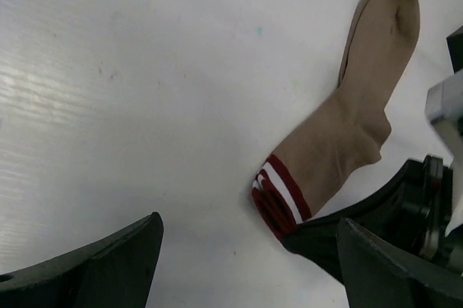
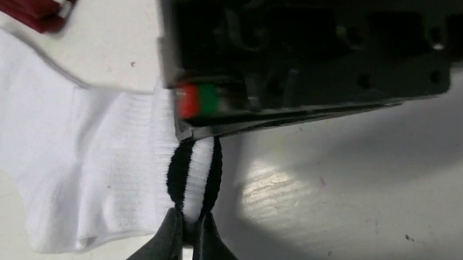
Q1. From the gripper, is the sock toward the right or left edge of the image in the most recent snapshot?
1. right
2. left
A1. 2. left

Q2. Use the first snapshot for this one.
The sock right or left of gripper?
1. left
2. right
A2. 2. right

